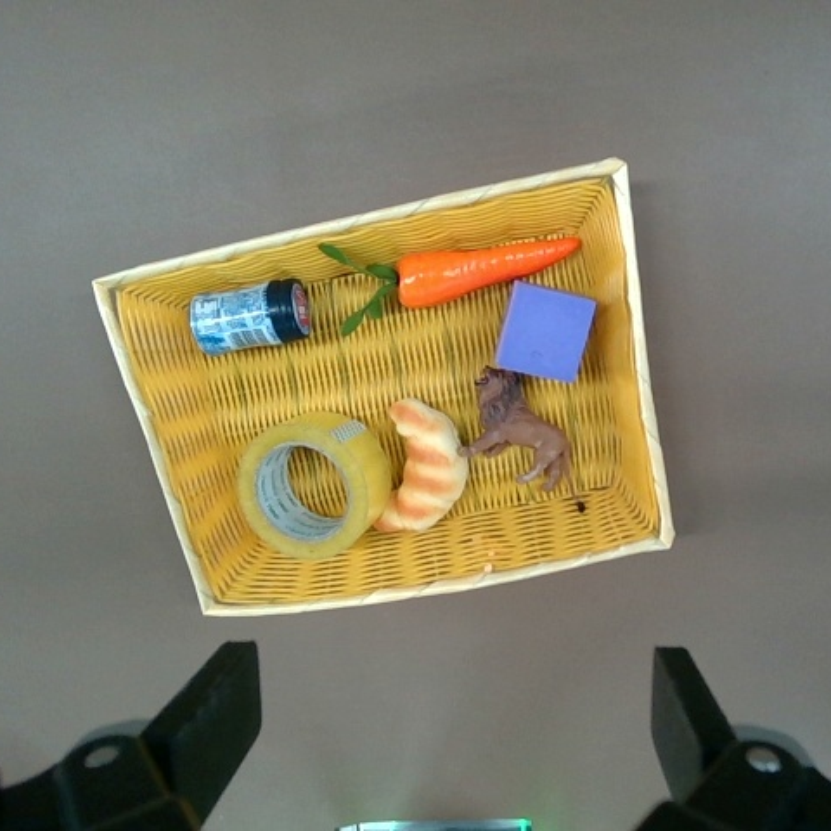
Jaw opening for the tape? Answer in a sentence. Edge to edge, the tape spans 11.8 cm.
Please compute the straight-line distance between the croissant seen at (435, 476) and the tape seen at (307, 535). Answer in a sentence. From the croissant seen at (435, 476) to the tape seen at (307, 535) it is 11.3 cm.
Determine the physical width of the yellow basket. Answer in a sentence. The yellow basket measures 38.2 cm across.
How far does the camera sit from the tape? Answer in a sentence. The camera depth at the tape is 53.7 cm.
